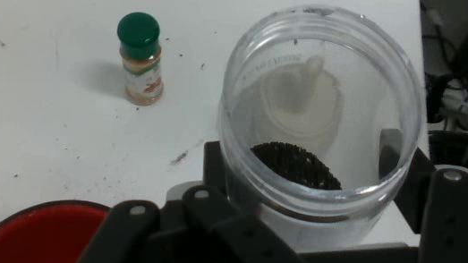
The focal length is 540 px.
Side to side, the width of the spice bottle at <139, 29> is about 1.3 in.
